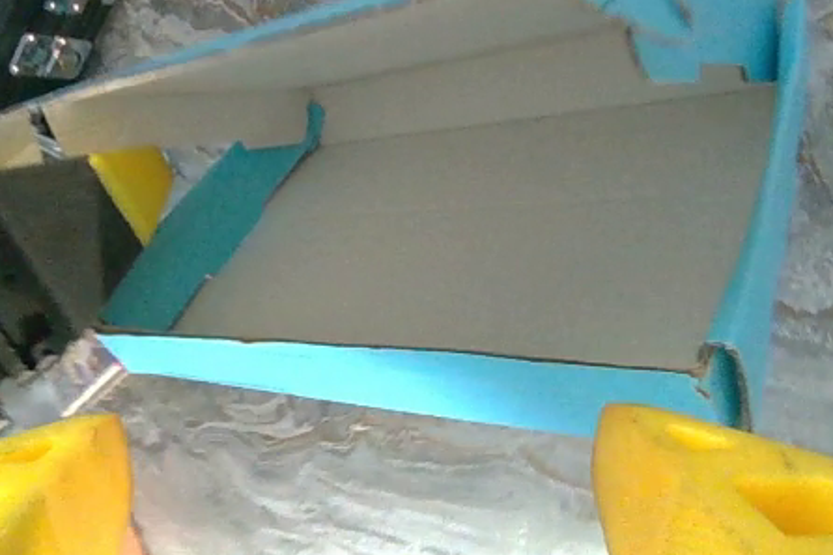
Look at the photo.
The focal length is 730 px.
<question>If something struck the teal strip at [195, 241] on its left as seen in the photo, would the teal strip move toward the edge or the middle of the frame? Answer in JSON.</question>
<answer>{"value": "the middle"}</answer>
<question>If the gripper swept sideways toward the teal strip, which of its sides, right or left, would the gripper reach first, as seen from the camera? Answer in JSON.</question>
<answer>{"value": "right"}</answer>
